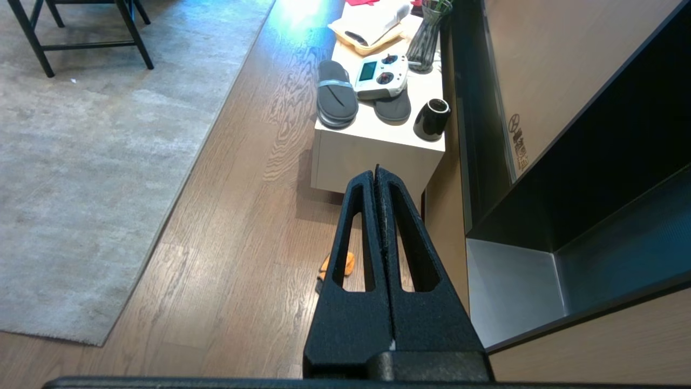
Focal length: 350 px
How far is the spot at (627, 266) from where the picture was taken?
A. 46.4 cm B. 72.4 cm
B. 72.4 cm
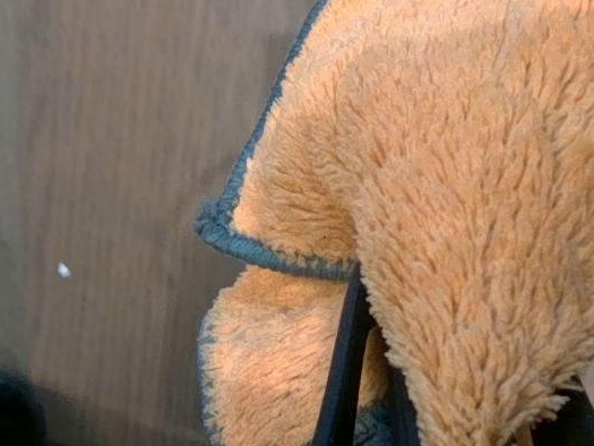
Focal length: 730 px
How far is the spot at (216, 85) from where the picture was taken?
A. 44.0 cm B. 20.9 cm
A. 44.0 cm
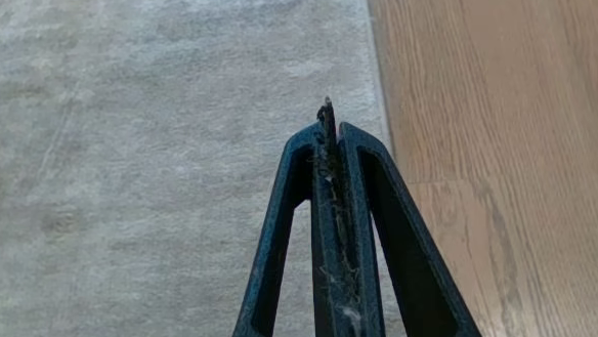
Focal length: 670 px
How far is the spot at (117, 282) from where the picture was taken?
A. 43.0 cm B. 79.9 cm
B. 79.9 cm
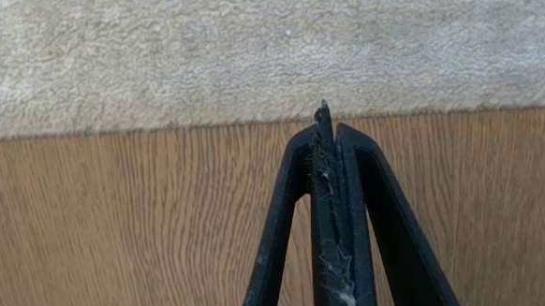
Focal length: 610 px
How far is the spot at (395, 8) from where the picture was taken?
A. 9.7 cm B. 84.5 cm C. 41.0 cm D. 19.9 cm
C. 41.0 cm
